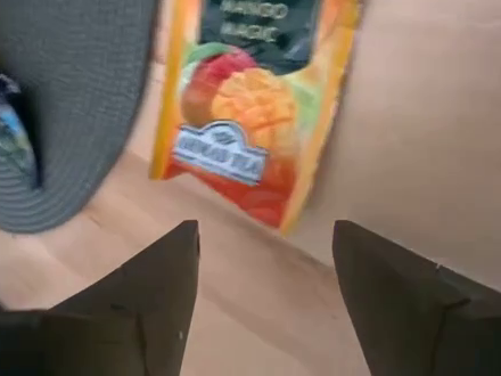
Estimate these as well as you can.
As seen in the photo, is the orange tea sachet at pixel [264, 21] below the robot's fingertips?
no
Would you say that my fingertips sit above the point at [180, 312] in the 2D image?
yes
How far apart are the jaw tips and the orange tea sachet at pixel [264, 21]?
65 mm
